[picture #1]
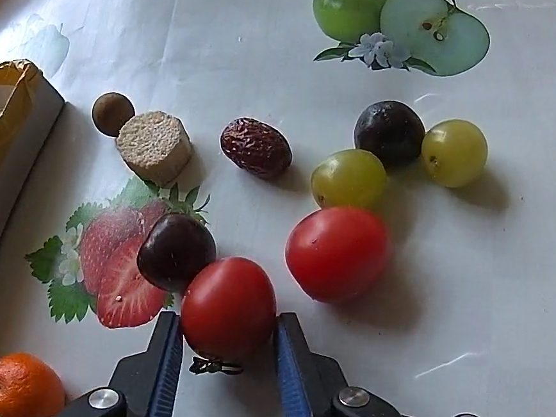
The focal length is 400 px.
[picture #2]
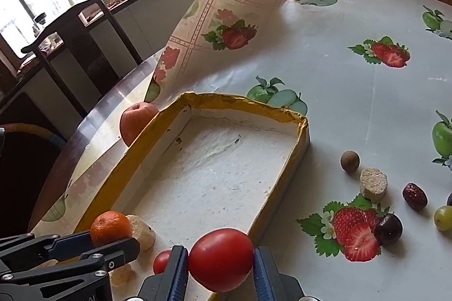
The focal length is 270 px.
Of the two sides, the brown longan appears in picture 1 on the left.
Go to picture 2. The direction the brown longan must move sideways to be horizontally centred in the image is left.
